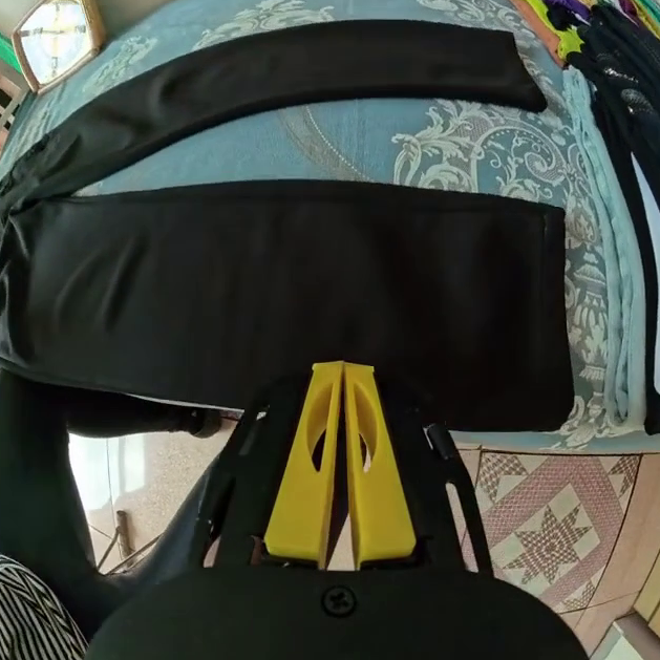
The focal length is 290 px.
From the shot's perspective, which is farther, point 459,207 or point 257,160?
point 257,160

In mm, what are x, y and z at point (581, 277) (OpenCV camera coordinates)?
(227, -57, 209)

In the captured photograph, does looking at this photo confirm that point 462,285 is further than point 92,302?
No

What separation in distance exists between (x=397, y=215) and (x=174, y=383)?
0.245 m

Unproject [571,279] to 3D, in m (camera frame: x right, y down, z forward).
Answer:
(0.214, -0.053, 0.210)

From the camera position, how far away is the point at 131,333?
0.267m

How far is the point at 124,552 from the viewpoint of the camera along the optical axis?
0.814 meters

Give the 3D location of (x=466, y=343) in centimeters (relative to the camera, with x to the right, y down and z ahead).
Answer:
(10.4, 0.8, 21.0)

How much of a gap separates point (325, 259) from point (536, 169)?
0.781 ft

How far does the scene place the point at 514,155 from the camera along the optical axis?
0.240 meters

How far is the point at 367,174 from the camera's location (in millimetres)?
259

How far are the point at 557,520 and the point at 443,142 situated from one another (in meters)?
1.024

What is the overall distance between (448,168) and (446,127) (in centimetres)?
5.9

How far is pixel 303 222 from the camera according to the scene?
25.1 centimetres

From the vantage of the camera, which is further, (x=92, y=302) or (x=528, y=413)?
(x=92, y=302)

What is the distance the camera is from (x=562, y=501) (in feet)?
2.022

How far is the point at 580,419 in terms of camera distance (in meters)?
0.192

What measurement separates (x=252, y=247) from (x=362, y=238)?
0.097 meters

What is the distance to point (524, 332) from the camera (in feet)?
0.664

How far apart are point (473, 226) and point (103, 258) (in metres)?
0.396

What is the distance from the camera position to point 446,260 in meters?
0.222
